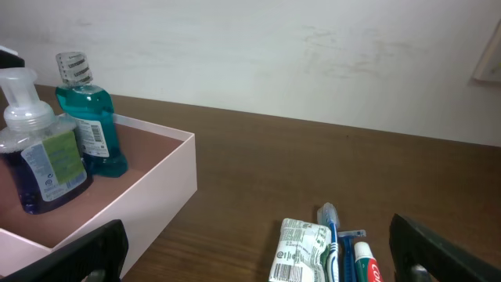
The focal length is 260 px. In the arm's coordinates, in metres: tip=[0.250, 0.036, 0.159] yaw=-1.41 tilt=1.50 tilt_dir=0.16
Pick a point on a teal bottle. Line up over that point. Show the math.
Teal bottle: pixel (92, 121)
Where the gripper would land: below the picture
Error right in the picture ~ -0.197 m
Error up in the picture ~ 0.228 m
Picture right, in the arm's axes = (cos(yaw), sin(yaw)) = (cos(-1.41), sin(-1.41)) = (0.160, -0.987)
Picture up, in the arm's axes = (-sin(yaw), cos(yaw)) = (0.987, 0.160)
Move = error right * picture right + error up * picture up = -0.197 * (0.160, -0.987) + 0.228 * (0.987, 0.160) = (0.194, 0.231) m
Target = tip + move = (0.250, 0.036) + (0.194, 0.231) = (0.444, 0.267) m
Length of the move = sqrt(0.194**2 + 0.231**2) = 0.302 m
Already lined up (within 0.02 m)? 0.302 >= 0.02, so no
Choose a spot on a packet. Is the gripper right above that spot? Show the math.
Packet: pixel (301, 251)
Where the gripper would land: below the picture
Error right in the picture ~ 0.063 m
Error up in the picture ~ 0.100 m
Picture right, in the arm's axes = (cos(yaw), sin(yaw)) = (cos(-1.41), sin(-1.41)) = (0.160, -0.987)
Picture up, in the arm's axes = (-sin(yaw), cos(yaw)) = (0.987, 0.160)
Move = error right * picture right + error up * picture up = 0.063 * (0.160, -0.987) + 0.100 * (0.987, 0.160) = (0.109, -0.046) m
Target = tip + move = (0.250, 0.036) + (0.109, -0.046) = (0.359, -0.010) m
Length of the move = sqrt(0.109**2 + (-0.046)**2) = 0.118 m
Lined up (within 0.02 m)? 0.118 >= 0.02, so no
